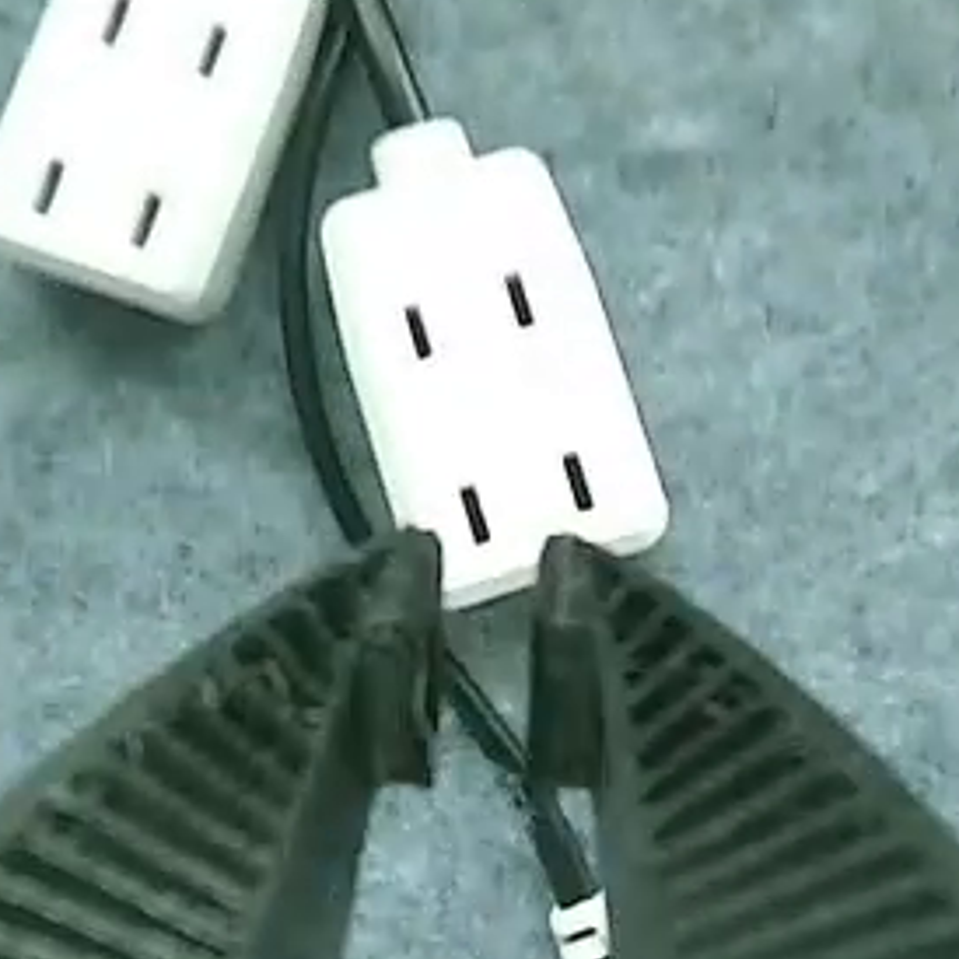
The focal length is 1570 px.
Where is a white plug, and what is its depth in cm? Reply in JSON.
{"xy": [162, 82], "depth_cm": 18.5}
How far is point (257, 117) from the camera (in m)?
0.19
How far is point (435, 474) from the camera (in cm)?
17.5
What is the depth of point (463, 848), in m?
0.19
